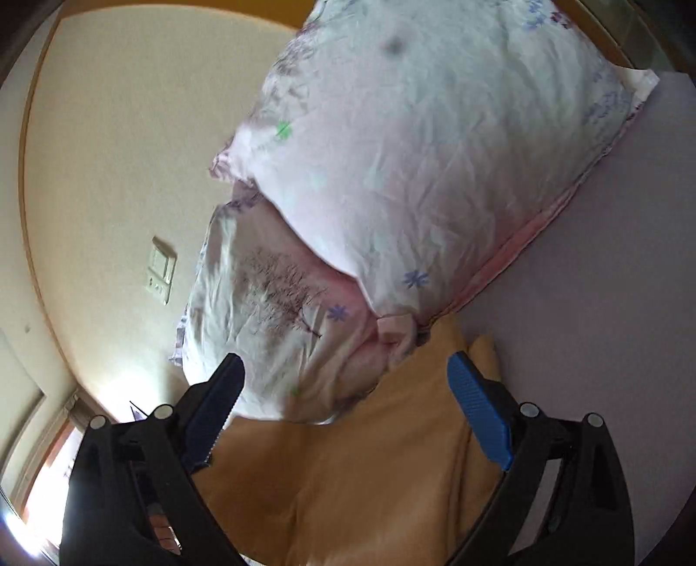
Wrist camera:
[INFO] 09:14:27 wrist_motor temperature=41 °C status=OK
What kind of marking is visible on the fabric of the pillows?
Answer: The pillows are printed with small flowers and branching plant designs.
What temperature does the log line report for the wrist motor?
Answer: The log line reports a wrist motor temperature of 41 °C.
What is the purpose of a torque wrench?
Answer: A torque wrench is used to tighten a fastener to a specified torque.
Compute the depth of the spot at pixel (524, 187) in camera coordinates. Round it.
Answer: 18 cm
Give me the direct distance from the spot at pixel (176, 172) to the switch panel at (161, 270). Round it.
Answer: 24 cm
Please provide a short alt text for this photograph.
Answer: A gripper is positioned over brown fabric beside two pale pillows on a grey surface.
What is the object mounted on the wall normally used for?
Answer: Turning lights on and off
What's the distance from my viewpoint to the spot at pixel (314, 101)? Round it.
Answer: 20 cm
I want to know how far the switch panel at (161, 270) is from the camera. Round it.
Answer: 52 cm
